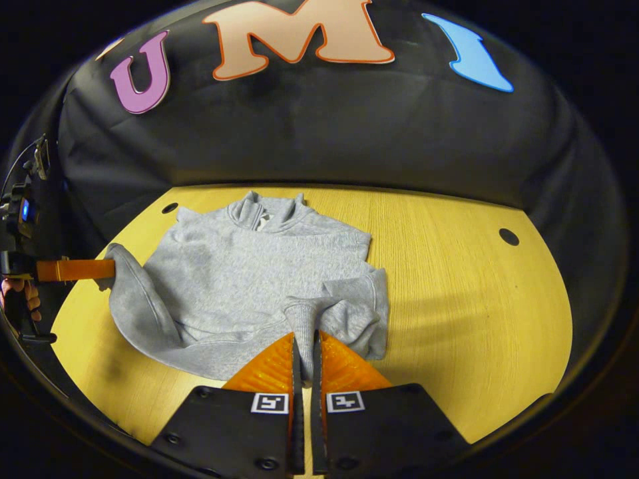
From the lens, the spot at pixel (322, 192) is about 469 mm away.
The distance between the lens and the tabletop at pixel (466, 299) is 232 mm.
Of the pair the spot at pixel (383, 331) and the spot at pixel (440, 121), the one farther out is the spot at pixel (440, 121).
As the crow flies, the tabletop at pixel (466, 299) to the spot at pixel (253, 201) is 449 mm.
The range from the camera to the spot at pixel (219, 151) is 444 mm.
